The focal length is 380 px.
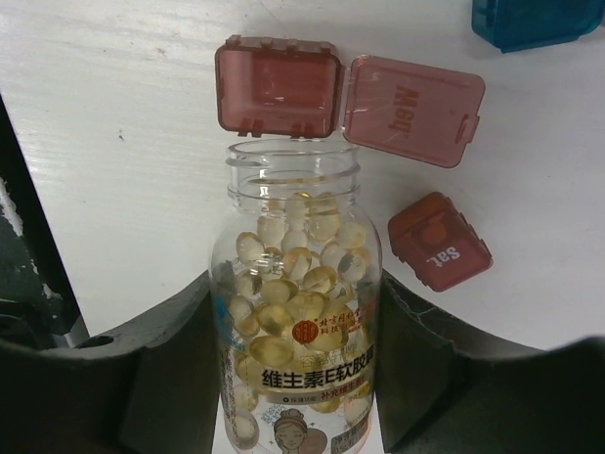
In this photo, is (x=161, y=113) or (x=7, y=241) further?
(x=7, y=241)

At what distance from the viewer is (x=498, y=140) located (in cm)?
14.7

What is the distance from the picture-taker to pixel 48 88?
0.142 meters

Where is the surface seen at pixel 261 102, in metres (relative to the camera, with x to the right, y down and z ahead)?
(-0.013, -0.039, 0.120)

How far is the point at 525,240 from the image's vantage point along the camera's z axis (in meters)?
0.175

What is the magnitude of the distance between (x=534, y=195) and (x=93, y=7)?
18.2cm

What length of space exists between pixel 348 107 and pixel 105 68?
0.091 meters

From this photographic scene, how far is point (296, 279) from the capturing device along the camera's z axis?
0.317 ft

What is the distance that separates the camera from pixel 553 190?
0.159m

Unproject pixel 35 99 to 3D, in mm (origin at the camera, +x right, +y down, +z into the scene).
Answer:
(-103, -49, 145)

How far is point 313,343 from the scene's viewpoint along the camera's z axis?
0.323 ft

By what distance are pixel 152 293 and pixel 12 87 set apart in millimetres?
113

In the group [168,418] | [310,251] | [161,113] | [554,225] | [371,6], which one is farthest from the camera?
[554,225]

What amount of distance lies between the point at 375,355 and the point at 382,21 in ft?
0.351

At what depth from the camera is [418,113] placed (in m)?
0.111

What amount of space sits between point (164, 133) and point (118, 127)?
0.060ft

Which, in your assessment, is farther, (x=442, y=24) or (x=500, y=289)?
(x=500, y=289)

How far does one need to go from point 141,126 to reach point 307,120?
0.071 m

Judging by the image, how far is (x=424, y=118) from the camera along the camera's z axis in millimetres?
111

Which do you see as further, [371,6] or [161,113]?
[161,113]

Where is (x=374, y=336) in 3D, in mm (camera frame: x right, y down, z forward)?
(21, 32, 113)

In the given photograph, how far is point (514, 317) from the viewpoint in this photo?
20.7 cm

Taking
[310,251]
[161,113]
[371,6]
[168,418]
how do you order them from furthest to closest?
[161,113]
[371,6]
[310,251]
[168,418]
